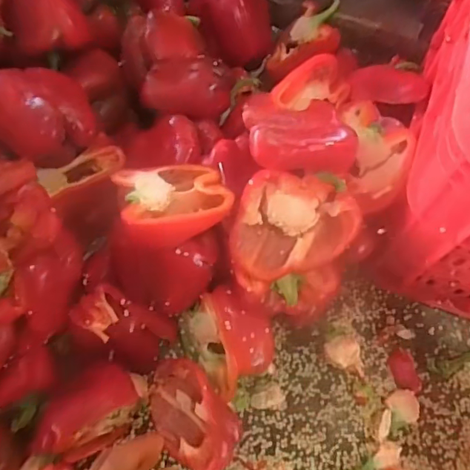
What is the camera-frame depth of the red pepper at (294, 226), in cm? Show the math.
Opposite edges: (229, 226), (362, 226)
True size across the line of sight ≈ 12.7 cm
Size in pixels = 362 − 229 = 133 px
Focal length ≈ 480 px
Depth = focal length × true size ÷ size in pixels = 480 × 12.7 ÷ 133 = 45.8 cm
